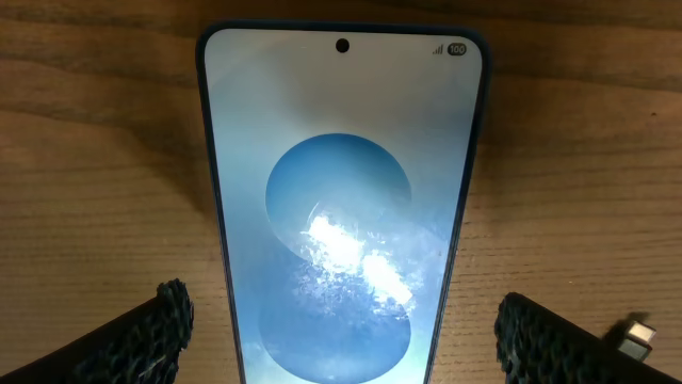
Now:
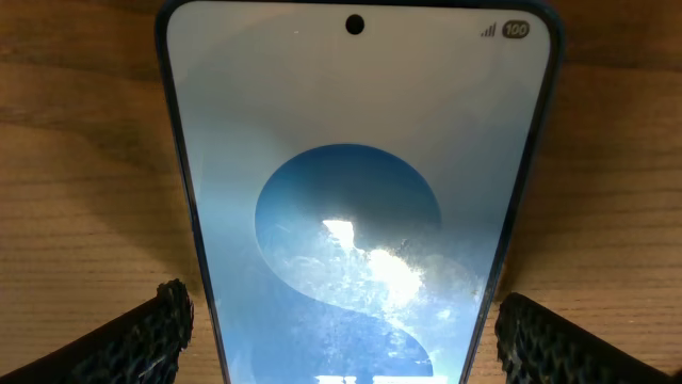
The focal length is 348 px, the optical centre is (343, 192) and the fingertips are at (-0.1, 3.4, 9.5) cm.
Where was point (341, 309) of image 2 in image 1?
[333, 271]
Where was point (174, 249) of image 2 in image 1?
[197, 224]
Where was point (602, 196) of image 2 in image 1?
[536, 176]
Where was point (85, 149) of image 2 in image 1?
[130, 142]
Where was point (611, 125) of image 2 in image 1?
[536, 120]
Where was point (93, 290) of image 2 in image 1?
[125, 263]
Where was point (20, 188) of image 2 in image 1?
[75, 174]
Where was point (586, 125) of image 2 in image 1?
[518, 120]
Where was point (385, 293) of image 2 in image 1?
[368, 256]
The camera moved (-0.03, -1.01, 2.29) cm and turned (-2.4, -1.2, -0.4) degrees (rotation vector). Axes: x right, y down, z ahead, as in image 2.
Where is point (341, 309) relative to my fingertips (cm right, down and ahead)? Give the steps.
In image 1: (333, 271)
Lens distortion: small
With the camera's turn undone = (333, 271) rotated by (2.4, 1.2, 0.4) degrees = (340, 256)
Shift in y = 256 - 309 = -53 px
Pixels from centre = 256 - 192 = 64 px
Depth = (focal length * move down - pixels from centre * move ahead) / shift = (348 * (-1.01) - 64 * 2.29) / (-53) = (-351.48 - 146.56) / (-53) = -498.04 / (-53) = 9.4 cm
Right of the camera = (x - centre x) * depth / focal length = (341 - 343) * 9.4 / 348 = -0.1 cm
Down from the camera = (y - centre y) * depth / focal length = (309 - 192) * 9.4 / 348 = 3.2 cm
From the fingertips = (right, down, depth) - fingertips = (-0.1, 3.2, 9.4) - (-0.1, 3.4, 9.5) = (0.0, -0.2, -0.1) cm
Between the fingers? yes
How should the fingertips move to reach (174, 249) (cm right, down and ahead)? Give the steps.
In image 1: (197, 224)
Lens distortion: small
With the camera's turn undone = (197, 224) rotated by (2.4, 1.2, 0.4) degrees = (206, 208)
Shift in y = 208 - 249 = -41 px
Pixels from centre = 208 - 192 = 16 px
Depth = (focal length * move down - pixels from centre * move ahead) / shift = (348 * (-1.01) - 16 * 2.29) / (-41) = (-351.48 - 36.64) / (-41) = -388.12 / (-41) = 9.5 cm
Right of the camera = (x - centre x) * depth / focal length = (174 - 343) * 9.5 / 348 = -4.6 cm
Down from the camera = (y - centre y) * depth / focal length = (249 - 192) * 9.5 / 348 = 1.6 cm
From the fingertips = (right, down, depth) - fingertips = (-4.6, 1.6, 9.5) - (-0.1, 3.4, 9.5) = (-4.5, -1.8, 0.0) cm
Between the fingers? maybe
